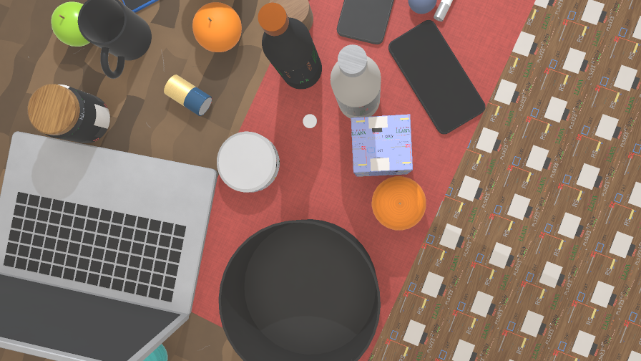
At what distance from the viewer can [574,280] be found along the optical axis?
159.0 centimetres

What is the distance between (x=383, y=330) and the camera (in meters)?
1.639

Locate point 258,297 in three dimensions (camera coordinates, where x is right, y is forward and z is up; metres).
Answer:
(-0.089, 0.798, -0.168)

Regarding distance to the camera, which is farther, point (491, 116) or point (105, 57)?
point (491, 116)

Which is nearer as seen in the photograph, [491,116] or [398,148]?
[398,148]

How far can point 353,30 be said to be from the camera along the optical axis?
793 millimetres

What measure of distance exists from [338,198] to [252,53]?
0.247m

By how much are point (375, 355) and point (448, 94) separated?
107.0 cm

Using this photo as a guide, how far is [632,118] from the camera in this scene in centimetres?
158.9

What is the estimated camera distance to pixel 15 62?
851 millimetres

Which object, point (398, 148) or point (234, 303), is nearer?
point (398, 148)

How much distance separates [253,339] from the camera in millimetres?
752

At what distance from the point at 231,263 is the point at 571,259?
122.8 centimetres

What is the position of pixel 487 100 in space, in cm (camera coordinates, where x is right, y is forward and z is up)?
(23.4, 77.9, 11.2)

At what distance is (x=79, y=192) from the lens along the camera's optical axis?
822mm

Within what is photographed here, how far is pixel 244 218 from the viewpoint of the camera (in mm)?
808

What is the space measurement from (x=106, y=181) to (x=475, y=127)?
538mm
